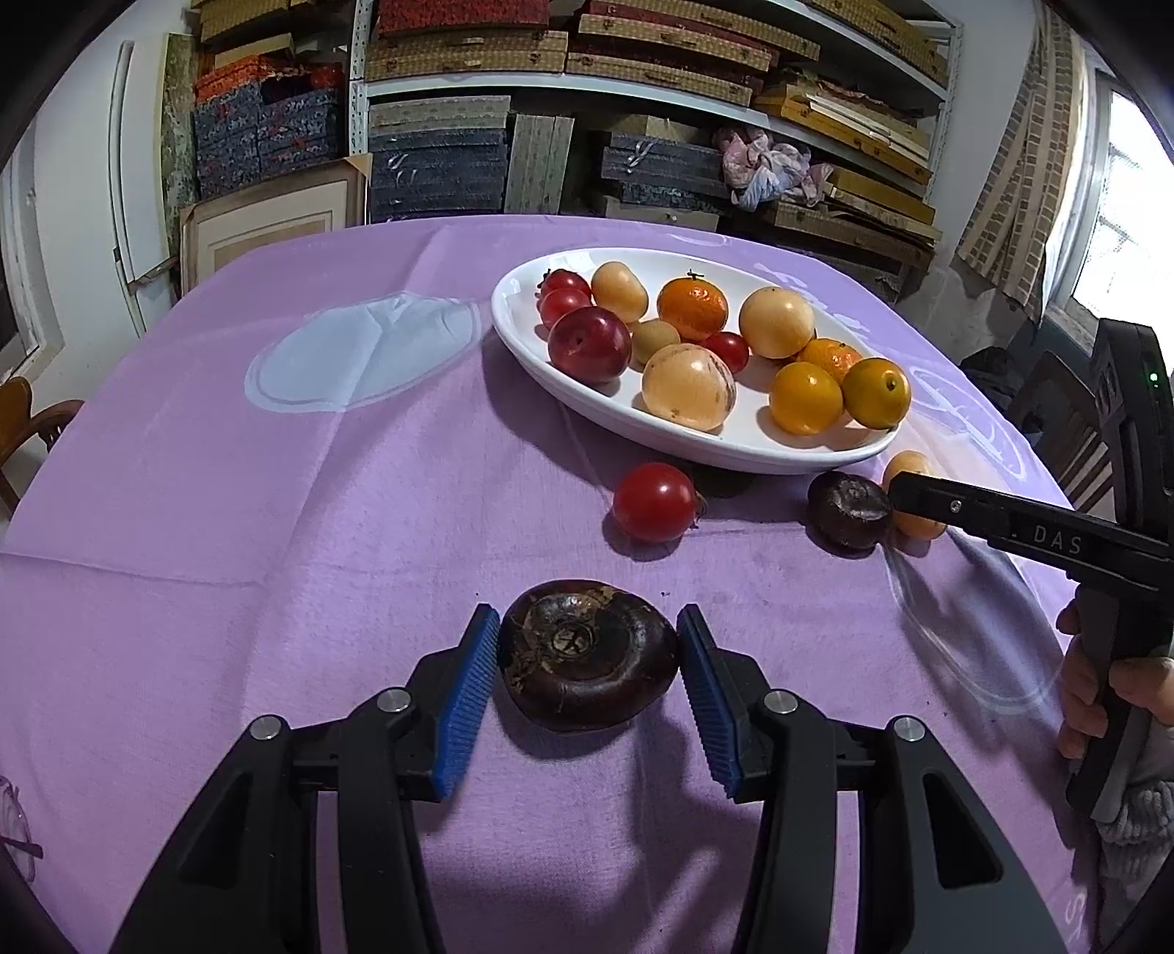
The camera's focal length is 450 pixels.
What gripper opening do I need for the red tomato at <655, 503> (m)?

0.032

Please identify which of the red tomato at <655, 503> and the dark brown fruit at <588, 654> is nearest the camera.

dark brown fruit

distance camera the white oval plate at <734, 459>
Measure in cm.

17.0

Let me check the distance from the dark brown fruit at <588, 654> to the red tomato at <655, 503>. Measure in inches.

2.7

